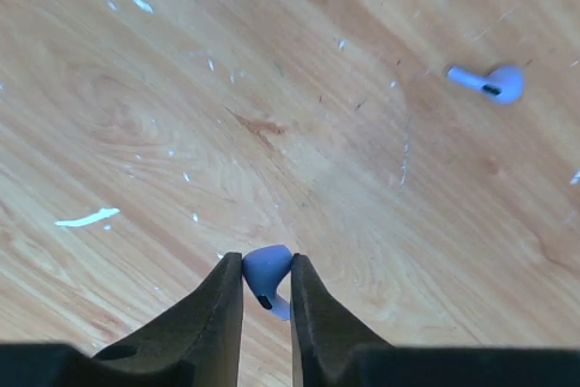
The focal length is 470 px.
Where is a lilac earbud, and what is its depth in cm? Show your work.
Location: (502, 86)
Endpoints: (460, 84), (524, 84)
Span in pixels = 524 - 460 = 64 px
Physical span ≈ 2.7 cm
Depth = focal length * physical span / span in pixels = 470 * 2.7 / 64 = 19.8 cm
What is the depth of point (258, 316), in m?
0.254
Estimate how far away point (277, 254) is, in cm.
13.8
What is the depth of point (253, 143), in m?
0.221
